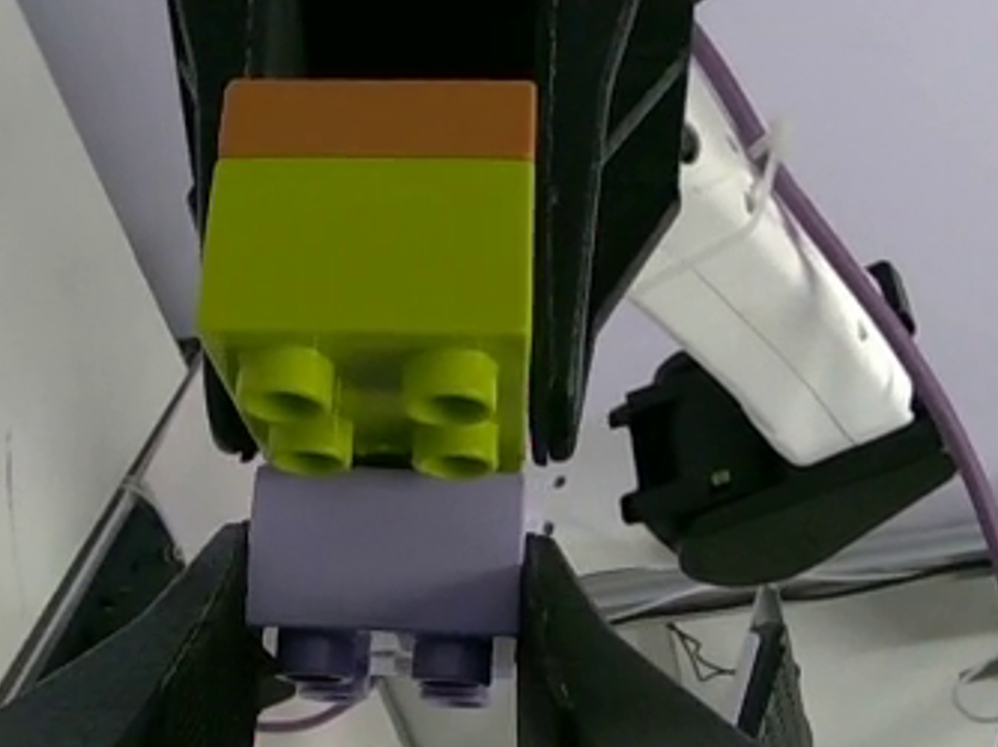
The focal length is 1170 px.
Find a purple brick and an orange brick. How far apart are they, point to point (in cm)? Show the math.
Purple brick: pixel (383, 551), depth ≈ 13.3 cm
Orange brick: pixel (377, 121), depth ≈ 11.4 cm
Gap in the image plane ≈ 4.4 cm
Depth gap = 13.3 − 11.4 = 1.9 cm
Total distance = √(gap in the image plane² + depth gap²) = √(4.4² + 1.9²) = 4.8 cm
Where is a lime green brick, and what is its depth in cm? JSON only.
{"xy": [372, 267], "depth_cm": 10.8}
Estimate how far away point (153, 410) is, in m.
0.80
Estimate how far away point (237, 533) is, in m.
0.14
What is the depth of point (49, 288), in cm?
70.0
